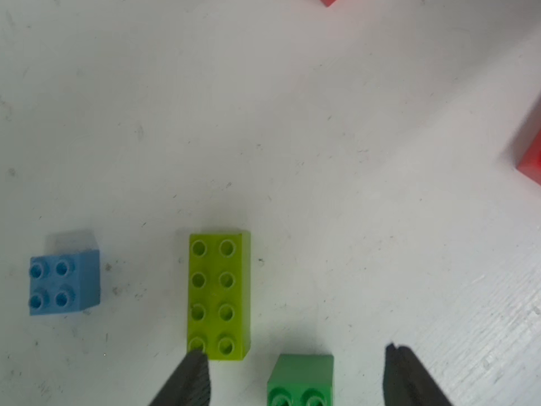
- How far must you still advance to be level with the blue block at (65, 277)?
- Around 0.100 m to go.
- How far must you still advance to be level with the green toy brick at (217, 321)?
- Around 0.082 m to go.
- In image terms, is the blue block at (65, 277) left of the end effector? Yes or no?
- Yes.
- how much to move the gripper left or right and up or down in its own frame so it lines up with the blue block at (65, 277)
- Move the gripper 0.135 m left and 0.067 m down.
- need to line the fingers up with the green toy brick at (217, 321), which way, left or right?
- Should be left.
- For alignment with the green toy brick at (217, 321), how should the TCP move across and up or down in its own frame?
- Go 0.046 m left and 0.080 m down.
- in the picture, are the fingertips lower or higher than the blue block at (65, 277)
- The fingertips are lower in the picture.
